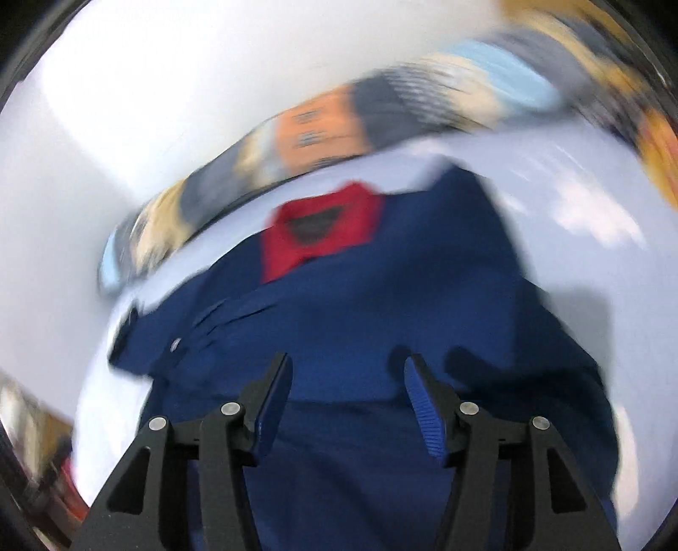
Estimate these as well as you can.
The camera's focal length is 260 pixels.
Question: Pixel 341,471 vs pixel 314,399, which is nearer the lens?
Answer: Pixel 341,471.

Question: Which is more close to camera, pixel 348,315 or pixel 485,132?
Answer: Pixel 348,315.

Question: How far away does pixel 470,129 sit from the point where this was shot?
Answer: 40.9 cm.

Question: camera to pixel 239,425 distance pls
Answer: 6.9 cm.

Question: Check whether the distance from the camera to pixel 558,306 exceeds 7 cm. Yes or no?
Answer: Yes.

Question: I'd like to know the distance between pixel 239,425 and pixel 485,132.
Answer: 56.4 cm.

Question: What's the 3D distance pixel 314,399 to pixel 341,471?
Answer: 7.2 cm.

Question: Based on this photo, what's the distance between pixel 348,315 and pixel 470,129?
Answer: 46.9 cm.

